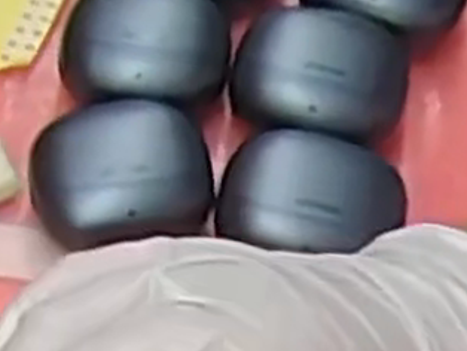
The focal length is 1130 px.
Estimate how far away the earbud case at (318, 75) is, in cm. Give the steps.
Edges: (234, 60), (408, 85)
True size ≈ 5.9 cm
Size in the image = √((408 - 234)² + (85 - 60)²) = 176 px
Distance from the camera = focal length · true size / size in the image = 1130 · 5.9 / 176 = 37.9 cm
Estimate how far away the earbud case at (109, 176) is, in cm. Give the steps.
Edges: (27, 176), (213, 176)
True size ≈ 6.0 cm
Size in the image = 213 - 27 = 186 px
Distance from the camera = focal length · true size / size in the image = 1130 · 6.0 / 186 = 36.5 cm
